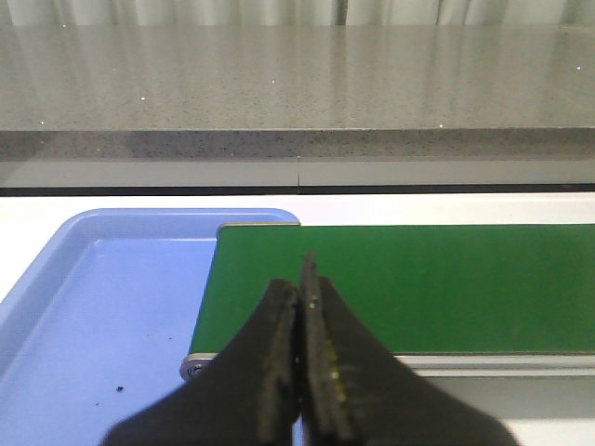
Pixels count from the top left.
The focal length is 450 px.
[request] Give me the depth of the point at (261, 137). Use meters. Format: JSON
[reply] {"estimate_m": 0.571}
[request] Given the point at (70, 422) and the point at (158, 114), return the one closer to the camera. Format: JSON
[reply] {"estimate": "point at (70, 422)"}
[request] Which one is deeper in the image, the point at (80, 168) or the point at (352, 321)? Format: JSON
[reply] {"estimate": "point at (80, 168)"}
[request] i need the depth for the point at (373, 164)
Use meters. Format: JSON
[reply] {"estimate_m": 0.595}
